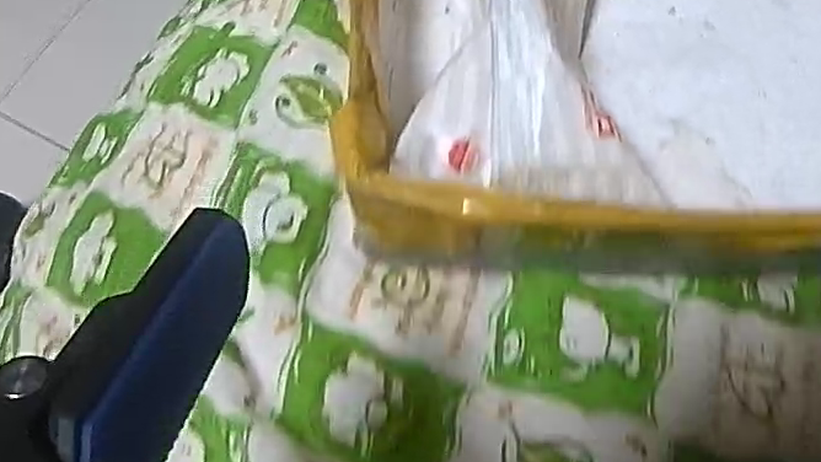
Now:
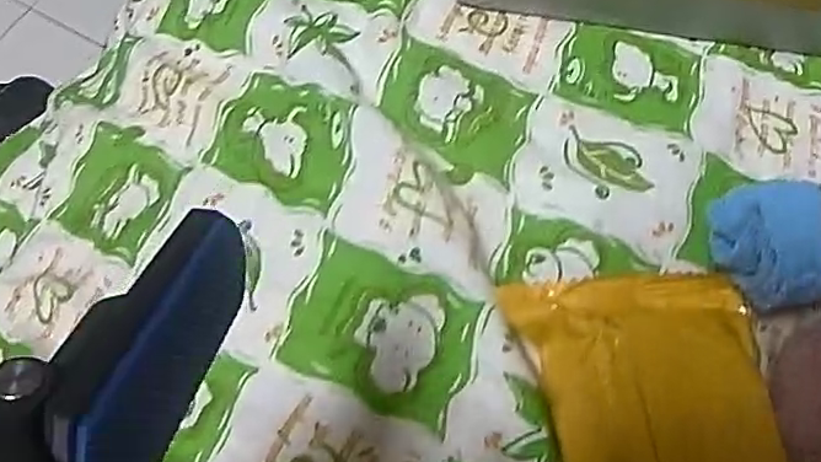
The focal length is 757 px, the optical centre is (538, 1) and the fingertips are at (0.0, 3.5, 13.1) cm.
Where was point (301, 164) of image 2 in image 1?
out of view
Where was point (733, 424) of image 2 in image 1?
out of view
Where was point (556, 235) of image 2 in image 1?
out of view
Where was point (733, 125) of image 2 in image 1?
[708, 392]
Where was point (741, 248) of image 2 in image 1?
out of view
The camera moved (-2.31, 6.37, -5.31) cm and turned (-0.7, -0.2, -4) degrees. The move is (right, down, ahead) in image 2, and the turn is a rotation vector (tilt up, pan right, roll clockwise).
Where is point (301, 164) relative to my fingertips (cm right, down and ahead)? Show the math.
Match in image 1: out of view, so can't triangulate
Depth by eye ≈ 19.6 cm
Right of the camera ≈ -6.5 cm
Down from the camera ≈ 4.4 cm
From the fingertips = (right, down, depth) - fingertips = (-6.5, 4.4, 19.6) - (0.0, 3.5, 13.1) = (-6.5, 0.9, 6.5) cm
Would closing now pinch that exact spot? no
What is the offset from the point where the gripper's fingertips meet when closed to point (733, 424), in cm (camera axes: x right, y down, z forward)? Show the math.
Match in image 1: out of view, so can't triangulate
Depth by eye ≈ 14.5 cm
Right of the camera ≈ 4.3 cm
Down from the camera ≈ 9.4 cm
From the fingertips = (right, down, depth) - fingertips = (4.3, 9.4, 14.5) - (0.0, 3.5, 13.1) = (4.3, 5.9, 1.4) cm
Would closing now pinch that exact spot? no
